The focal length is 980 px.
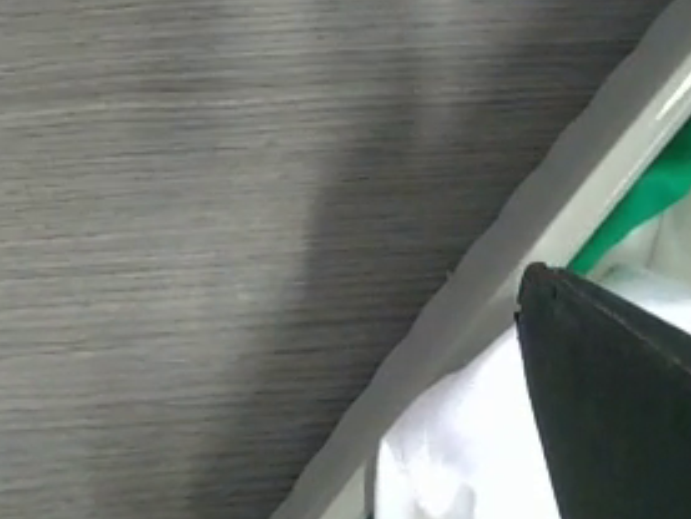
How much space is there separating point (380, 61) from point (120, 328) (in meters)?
0.10

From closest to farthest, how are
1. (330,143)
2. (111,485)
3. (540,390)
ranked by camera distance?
1. (540,390)
2. (330,143)
3. (111,485)

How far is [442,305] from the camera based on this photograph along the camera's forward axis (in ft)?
0.77

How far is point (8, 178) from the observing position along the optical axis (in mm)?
235

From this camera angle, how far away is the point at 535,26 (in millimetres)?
245

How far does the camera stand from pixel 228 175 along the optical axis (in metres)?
0.24

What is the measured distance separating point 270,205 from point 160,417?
65mm

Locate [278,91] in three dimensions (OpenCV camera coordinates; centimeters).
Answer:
(-1.7, -4.2, 23.9)

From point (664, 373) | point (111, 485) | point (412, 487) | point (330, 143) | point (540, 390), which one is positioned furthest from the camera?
point (111, 485)

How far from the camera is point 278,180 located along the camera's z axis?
0.810 ft

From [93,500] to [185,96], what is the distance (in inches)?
4.48

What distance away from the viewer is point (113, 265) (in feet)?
0.81

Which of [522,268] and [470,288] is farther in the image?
[470,288]

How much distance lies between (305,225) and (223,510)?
3.32 inches

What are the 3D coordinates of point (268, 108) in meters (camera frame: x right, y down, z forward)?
(-0.019, -0.037, 0.240)

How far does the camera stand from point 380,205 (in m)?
0.25

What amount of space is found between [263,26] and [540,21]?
0.228ft

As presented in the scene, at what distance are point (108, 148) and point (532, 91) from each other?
0.353 ft

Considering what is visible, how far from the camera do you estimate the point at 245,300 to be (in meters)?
0.26

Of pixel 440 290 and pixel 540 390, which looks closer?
pixel 540 390

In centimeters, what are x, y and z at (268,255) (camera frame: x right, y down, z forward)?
(-2.0, -0.1, 25.3)

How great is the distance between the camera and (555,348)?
13.9cm

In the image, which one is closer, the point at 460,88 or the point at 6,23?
the point at 6,23
